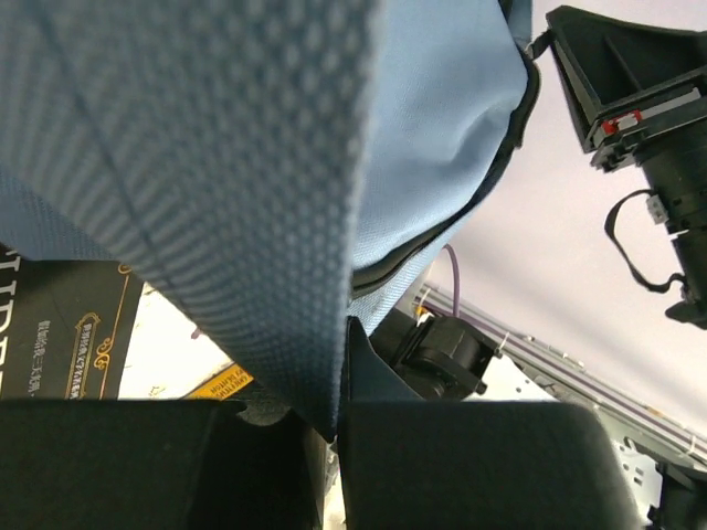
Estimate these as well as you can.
The actual distance between point (327, 128) and point (609, 265) is close to 687 millimeters.
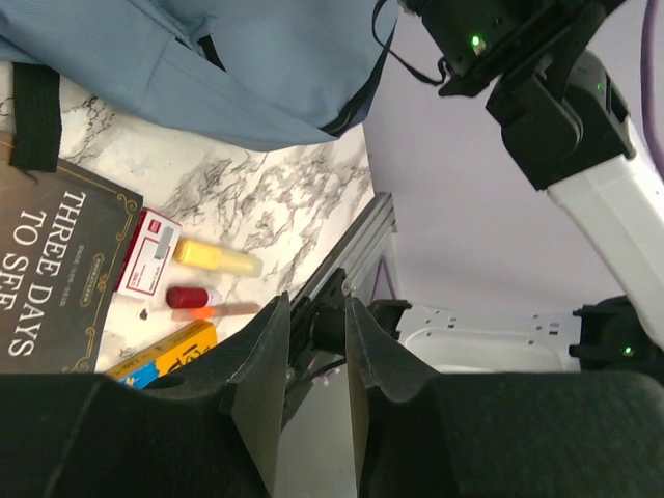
The actual distance between point (186, 344) and point (533, 242) is close to 584 millimeters.
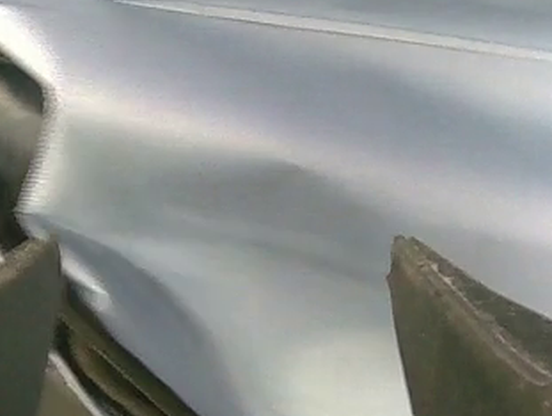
The actual distance between point (483, 288) and point (480, 192) is close to 96 millimeters.
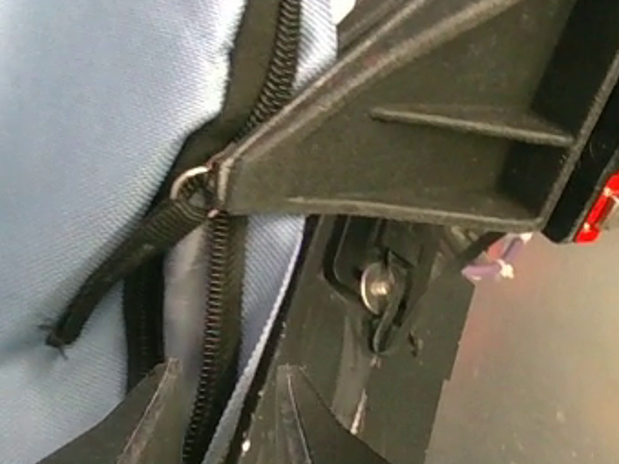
The actual distance between point (435, 391) and point (409, 419) is close to 27 millimeters.
